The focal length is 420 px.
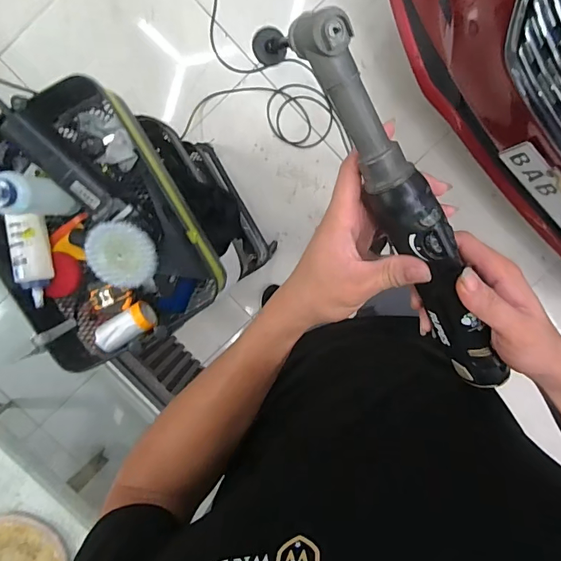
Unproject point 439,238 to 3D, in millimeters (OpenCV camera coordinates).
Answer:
(115, -30, 293)

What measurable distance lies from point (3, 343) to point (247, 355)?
172.5 cm

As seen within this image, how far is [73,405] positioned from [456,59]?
165.9 cm

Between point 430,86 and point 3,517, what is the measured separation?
54.74 inches

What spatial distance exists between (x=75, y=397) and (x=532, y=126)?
167.6 centimetres

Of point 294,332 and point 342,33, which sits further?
point 294,332

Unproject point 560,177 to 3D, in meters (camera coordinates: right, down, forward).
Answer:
(0.582, -0.214, 0.815)

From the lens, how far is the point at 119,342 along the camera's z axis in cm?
76.8

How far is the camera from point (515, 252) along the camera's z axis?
4.601ft

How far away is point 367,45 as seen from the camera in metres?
1.400

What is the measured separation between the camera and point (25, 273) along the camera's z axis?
73.4cm

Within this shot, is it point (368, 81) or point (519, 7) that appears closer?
point (519, 7)

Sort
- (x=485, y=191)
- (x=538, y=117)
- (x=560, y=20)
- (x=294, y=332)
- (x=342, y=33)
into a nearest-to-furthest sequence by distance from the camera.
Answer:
(x=342, y=33), (x=294, y=332), (x=560, y=20), (x=538, y=117), (x=485, y=191)

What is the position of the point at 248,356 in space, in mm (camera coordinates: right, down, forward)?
(-26, 65, 368)

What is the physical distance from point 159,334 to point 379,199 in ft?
1.701

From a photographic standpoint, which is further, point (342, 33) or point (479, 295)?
point (479, 295)

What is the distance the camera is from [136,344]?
73.2cm

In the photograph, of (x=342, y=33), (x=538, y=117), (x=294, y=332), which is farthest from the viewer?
(x=538, y=117)

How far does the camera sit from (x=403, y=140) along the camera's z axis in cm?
148.7

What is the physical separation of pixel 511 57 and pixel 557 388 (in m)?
0.682

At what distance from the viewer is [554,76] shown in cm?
67.7

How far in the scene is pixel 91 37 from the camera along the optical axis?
1.445 meters

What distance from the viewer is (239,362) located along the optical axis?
1.221 ft
